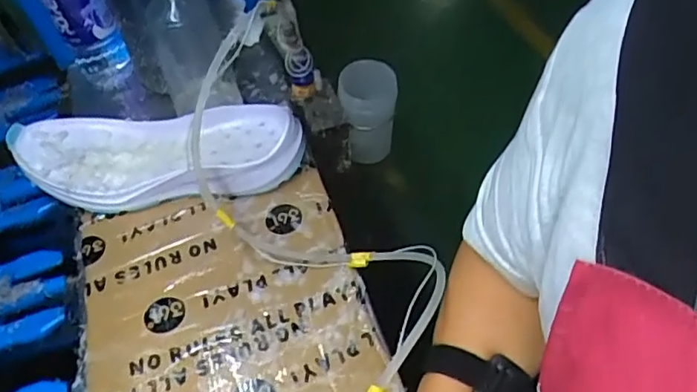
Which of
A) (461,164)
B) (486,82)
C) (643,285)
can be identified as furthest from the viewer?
(461,164)

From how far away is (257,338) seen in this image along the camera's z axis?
475 millimetres

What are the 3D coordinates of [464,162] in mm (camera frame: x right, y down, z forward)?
(243, -69, 1218)

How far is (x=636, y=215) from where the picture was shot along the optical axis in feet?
0.785

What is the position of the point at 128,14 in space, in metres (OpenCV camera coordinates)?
(-0.226, -0.186, 0.594)

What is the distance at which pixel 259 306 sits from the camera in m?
0.492

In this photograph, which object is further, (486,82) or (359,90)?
(486,82)

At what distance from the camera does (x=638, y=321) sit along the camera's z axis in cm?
23.0

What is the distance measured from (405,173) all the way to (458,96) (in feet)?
0.765

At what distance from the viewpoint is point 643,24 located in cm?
23.5

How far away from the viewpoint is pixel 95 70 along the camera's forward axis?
2.221 feet

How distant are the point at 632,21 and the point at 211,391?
382 millimetres

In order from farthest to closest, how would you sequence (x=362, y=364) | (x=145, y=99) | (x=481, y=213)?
(x=145, y=99), (x=362, y=364), (x=481, y=213)

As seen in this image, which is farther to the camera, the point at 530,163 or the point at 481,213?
the point at 481,213

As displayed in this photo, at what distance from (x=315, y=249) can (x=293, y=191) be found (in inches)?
2.96

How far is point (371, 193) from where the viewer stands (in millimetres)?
1201

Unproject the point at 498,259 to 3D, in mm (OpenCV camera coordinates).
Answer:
(101, 43, 391)

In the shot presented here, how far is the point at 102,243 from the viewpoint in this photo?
0.547 meters

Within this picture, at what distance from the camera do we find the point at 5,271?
58.1cm

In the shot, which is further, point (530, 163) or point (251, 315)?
point (251, 315)

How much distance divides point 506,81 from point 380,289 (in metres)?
0.715

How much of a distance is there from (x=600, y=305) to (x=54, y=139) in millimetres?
538

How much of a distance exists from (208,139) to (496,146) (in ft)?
2.656
